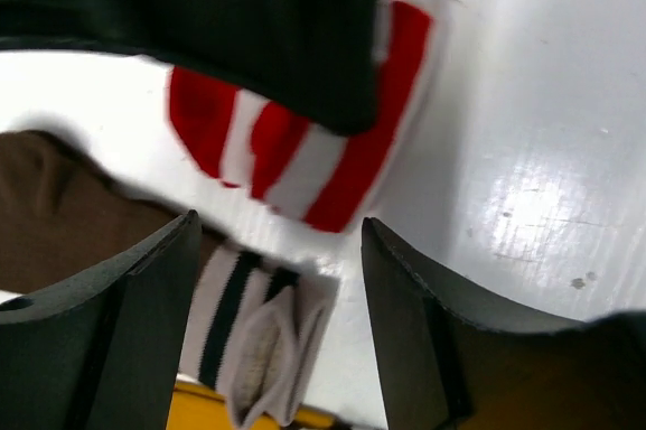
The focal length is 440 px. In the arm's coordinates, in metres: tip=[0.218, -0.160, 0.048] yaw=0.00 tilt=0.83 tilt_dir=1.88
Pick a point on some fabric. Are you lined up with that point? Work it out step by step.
Fabric: pixel (258, 316)
Where the gripper would land, going straight down: (280, 224)
Gap right in the image ≈ -0.015 m
Gap up in the image ≈ -0.041 m
Image right, in the arm's axes = (cos(yaw), sin(yaw)) = (cos(0.00), sin(0.00)) = (1.000, 0.000)
Image up, in the arm's axes = (-sin(yaw), cos(yaw)) = (0.000, 1.000)
Move = gap right * image right + gap up * image up = -0.015 * (1.000, 0.000) + (-0.041) * (0.000, 1.000) = (-0.015, -0.041) m
Goal = tip + move = (0.218, -0.160) + (-0.015, -0.041) = (0.203, -0.201) m
Length of the move = sqrt((-0.015)^2 + (-0.041)^2) = 0.044 m
Lined up (within 0.02 m)? 0.044 >= 0.02, so no
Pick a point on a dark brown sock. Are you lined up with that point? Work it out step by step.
Dark brown sock: pixel (34, 214)
Where the gripper would land, going straight down: (280, 224)
Gap right in the image ≈ -0.143 m
Gap up in the image ≈ -0.011 m (measured in the arm's xy plane; from this camera angle, the point appears above the landing spot)
Image right, in the arm's axes = (cos(yaw), sin(yaw)) = (cos(0.00), sin(0.00)) = (1.000, 0.000)
Image up, in the arm's axes = (-sin(yaw), cos(yaw)) = (0.000, 1.000)
Move = gap right * image right + gap up * image up = -0.143 * (1.000, 0.000) + (-0.011) * (0.000, 1.000) = (-0.143, -0.011) m
Goal = tip + move = (0.218, -0.160) + (-0.143, -0.011) = (0.075, -0.171) m
Length of the move = sqrt((-0.143)^2 + (-0.011)^2) = 0.143 m
Lined up (within 0.02 m)? 0.143 >= 0.02, so no
